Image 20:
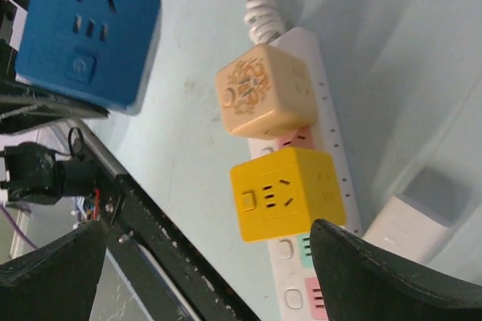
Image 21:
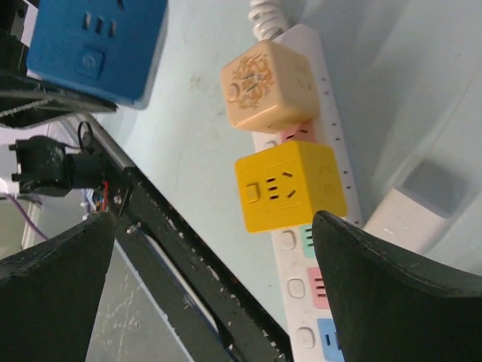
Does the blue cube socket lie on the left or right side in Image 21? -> left
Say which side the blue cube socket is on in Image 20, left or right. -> left
